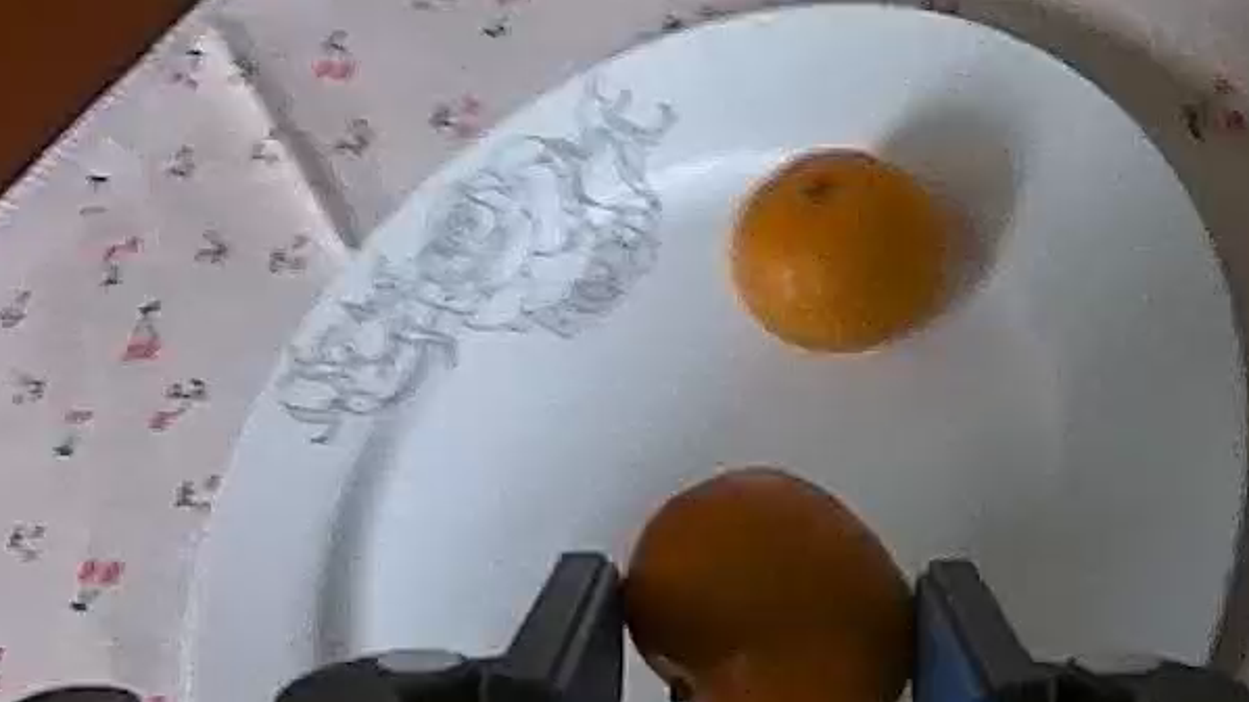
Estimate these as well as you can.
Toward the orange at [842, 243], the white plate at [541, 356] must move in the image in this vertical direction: up.
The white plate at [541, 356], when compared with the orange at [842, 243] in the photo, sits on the left.
